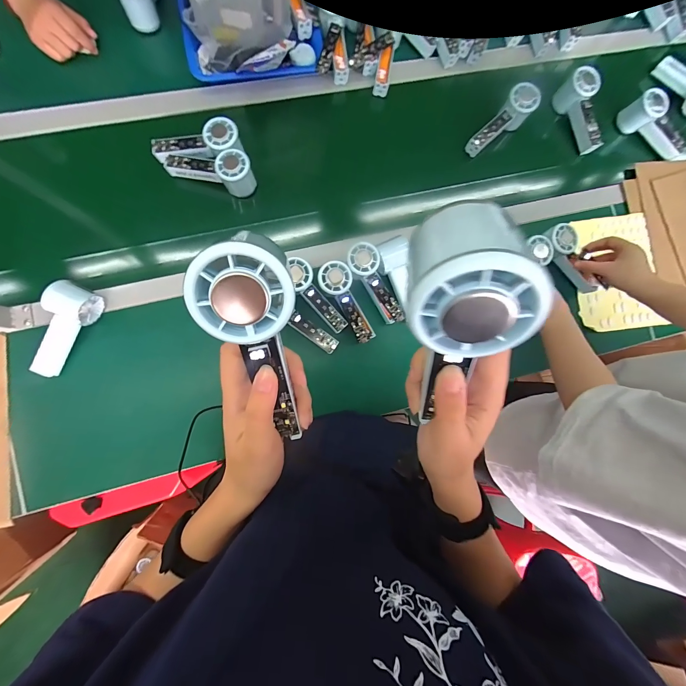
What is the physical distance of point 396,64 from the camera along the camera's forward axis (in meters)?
0.589

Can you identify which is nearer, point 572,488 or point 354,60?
point 572,488

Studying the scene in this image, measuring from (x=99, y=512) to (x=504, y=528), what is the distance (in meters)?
1.110

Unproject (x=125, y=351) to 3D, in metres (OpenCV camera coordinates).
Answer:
(-0.387, 0.015, 0.542)

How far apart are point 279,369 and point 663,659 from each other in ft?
6.320

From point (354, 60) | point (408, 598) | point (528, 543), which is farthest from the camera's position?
point (528, 543)

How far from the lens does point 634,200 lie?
0.624m

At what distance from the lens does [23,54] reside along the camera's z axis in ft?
1.777

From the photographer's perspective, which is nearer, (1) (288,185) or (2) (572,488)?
(2) (572,488)

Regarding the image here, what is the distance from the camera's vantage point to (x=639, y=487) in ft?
0.776

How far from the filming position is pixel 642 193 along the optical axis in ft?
2.036

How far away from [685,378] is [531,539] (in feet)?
2.643

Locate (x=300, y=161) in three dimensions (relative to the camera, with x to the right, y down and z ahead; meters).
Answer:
(-0.099, -0.416, 0.700)

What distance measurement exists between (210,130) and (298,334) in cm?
37.2

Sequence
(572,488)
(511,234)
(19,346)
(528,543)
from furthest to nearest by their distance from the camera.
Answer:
(528,543) > (19,346) > (572,488) > (511,234)

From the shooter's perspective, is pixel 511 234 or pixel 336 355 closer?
pixel 511 234

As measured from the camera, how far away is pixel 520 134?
701 mm

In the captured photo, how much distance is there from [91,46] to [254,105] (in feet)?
0.923

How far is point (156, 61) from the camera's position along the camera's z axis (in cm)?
60.2

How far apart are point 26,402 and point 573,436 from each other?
2.467 feet

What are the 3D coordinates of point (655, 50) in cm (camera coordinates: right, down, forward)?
(69.8, -65.3, 68.0)

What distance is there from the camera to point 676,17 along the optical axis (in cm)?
64.4

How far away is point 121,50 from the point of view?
0.576m
